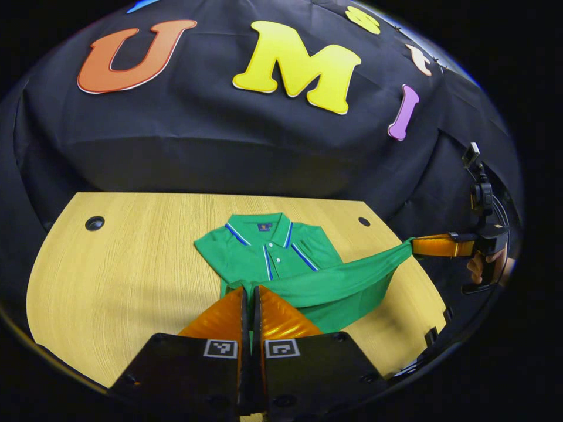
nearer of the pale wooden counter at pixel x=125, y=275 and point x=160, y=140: The pale wooden counter at pixel x=125, y=275.
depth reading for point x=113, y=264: 22cm.
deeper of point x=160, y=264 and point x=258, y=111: Point x=258, y=111.
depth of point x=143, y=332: 16cm.
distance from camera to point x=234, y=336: 7cm.
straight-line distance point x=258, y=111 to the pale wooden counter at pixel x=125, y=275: 48cm.
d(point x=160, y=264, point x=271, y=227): 27cm.
